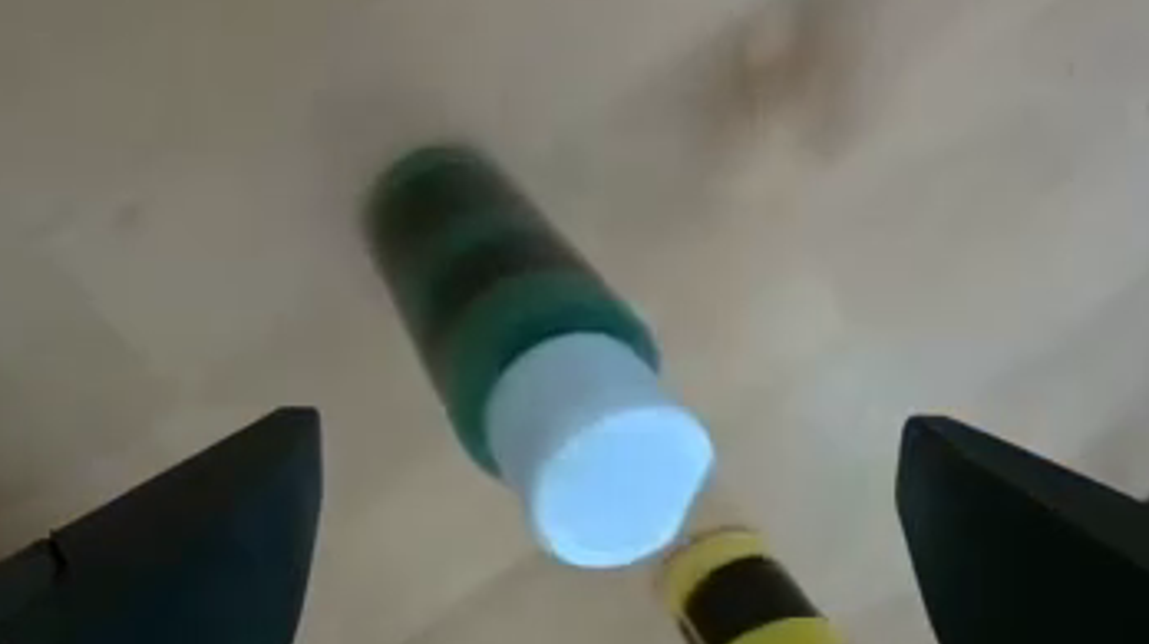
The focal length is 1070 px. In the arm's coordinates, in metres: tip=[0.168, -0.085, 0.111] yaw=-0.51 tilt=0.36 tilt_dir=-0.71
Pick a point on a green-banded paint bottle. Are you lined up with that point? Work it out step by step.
Green-banded paint bottle: at (539, 355)
Where the gripper would land: (350, 134)
Gap right in the picture ≈ 0.009 m
Gap up in the picture ≈ -0.012 m
Picture right, in the arm's axes = (cos(yaw), sin(yaw)) = (cos(-0.51), sin(-0.51)) = (0.873, -0.488)
Picture up, in the arm's axes = (-sin(yaw), cos(yaw)) = (0.488, 0.873)
Move = gap right × picture right + gap up × picture up = 0.009 × (0.873, -0.488) + (-0.012) × (0.488, 0.873) = (0.002, -0.015) m
Target = tip + move = (0.168, -0.085) + (0.002, -0.015) = (0.170, -0.100) m
Distance to move = √(0.002² + (-0.015)²) = 0.015 m
Lined up (within 0.02 m)? 0.015 < 0.02, so yes
